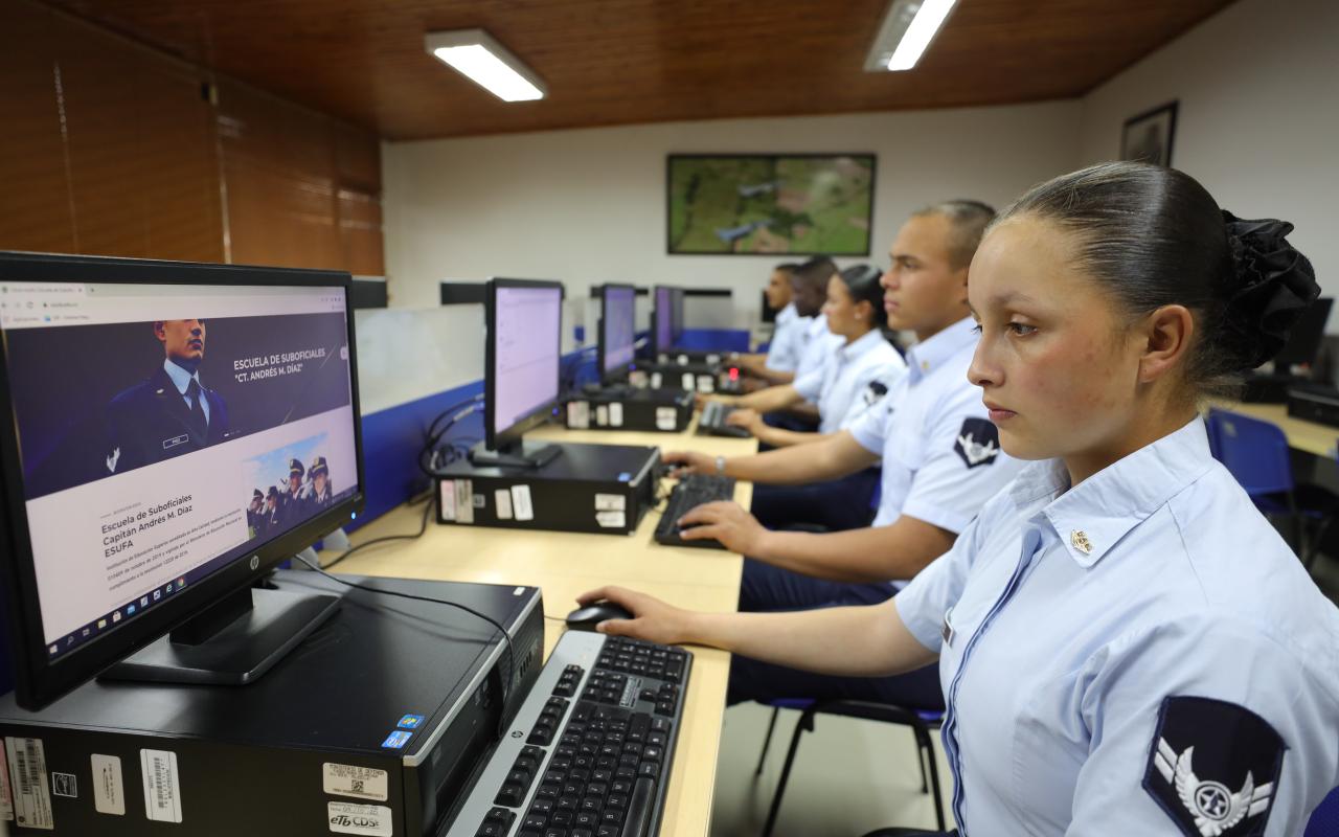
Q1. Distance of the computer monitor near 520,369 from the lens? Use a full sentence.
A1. The computer monitor near 520,369 is at a depth of 137.8 centimetres.

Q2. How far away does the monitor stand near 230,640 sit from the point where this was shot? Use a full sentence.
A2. The camera is separated from the monitor stand near 230,640 by 74.8 centimetres.

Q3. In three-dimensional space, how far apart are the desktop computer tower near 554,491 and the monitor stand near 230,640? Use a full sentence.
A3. From the desktop computer tower near 554,491 to the monitor stand near 230,640 it is 60.4 centimetres.

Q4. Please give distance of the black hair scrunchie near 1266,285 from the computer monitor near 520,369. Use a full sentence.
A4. The distance of the black hair scrunchie near 1266,285 from the computer monitor near 520,369 is about 99.2 centimetres.

